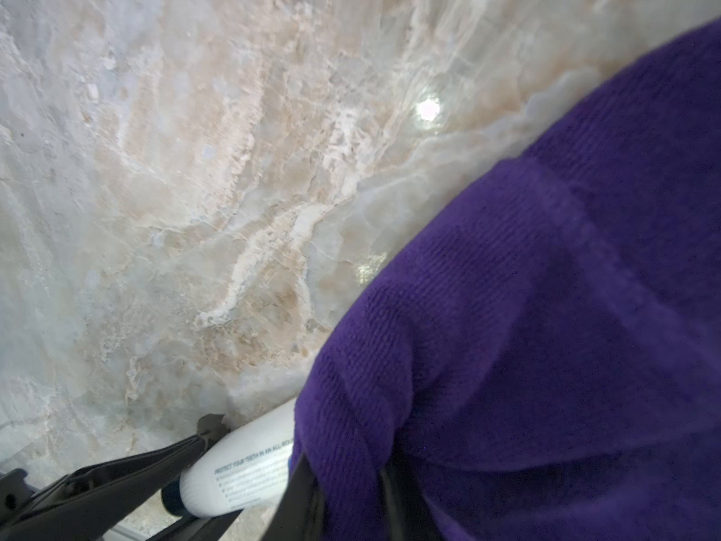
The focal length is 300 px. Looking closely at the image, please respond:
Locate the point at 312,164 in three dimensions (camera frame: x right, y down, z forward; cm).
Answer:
(-1.7, -3.5, 10.8)

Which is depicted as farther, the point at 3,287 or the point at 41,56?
the point at 3,287

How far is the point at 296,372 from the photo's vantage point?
0.141 meters

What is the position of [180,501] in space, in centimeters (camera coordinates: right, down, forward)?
(-9.2, 11.0, 15.4)

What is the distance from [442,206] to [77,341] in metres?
0.235

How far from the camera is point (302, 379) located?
0.142 meters

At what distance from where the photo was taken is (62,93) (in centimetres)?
13.4

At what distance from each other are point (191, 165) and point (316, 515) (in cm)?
12.2

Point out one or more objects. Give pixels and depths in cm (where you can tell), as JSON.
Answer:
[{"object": "cloth", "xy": [599, 327]}, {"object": "tube", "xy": [247, 464], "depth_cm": 13.5}]

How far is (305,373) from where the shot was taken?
14.0 cm

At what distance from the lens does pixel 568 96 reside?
0.259 feet

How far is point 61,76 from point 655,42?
0.688 ft

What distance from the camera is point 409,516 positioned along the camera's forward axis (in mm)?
63

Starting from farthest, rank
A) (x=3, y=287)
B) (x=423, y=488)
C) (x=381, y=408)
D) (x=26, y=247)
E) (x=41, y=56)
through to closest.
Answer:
(x=3, y=287) > (x=26, y=247) > (x=41, y=56) > (x=423, y=488) > (x=381, y=408)

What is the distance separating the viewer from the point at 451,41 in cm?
8.4

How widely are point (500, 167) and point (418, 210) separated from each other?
0.027m

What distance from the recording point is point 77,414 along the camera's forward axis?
0.730ft

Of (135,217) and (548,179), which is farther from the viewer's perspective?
(135,217)
